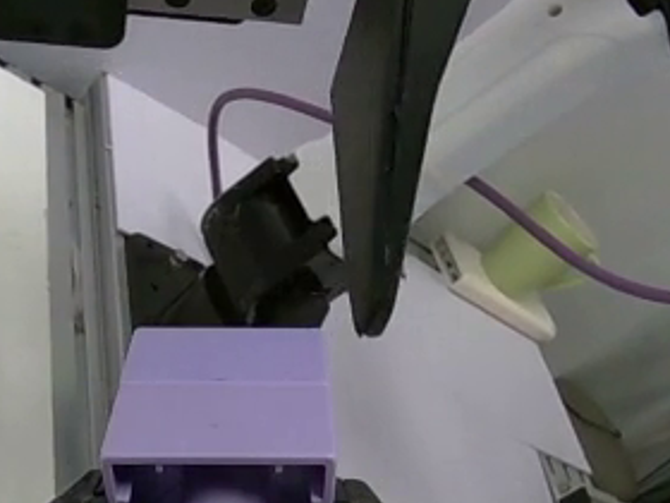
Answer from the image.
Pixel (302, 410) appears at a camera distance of 5.3 inches.
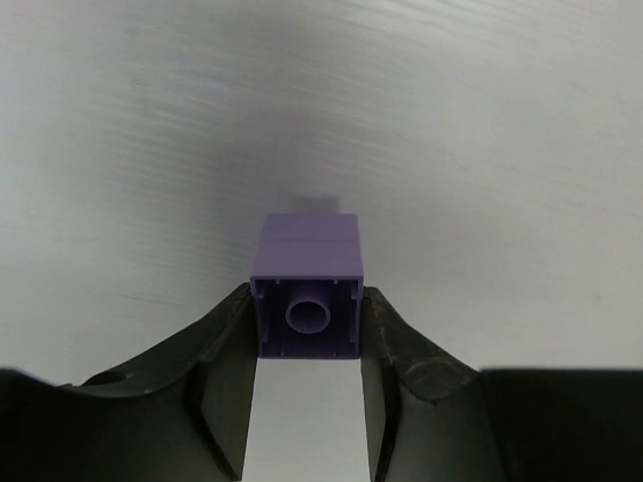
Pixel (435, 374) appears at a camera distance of 3.0 inches.
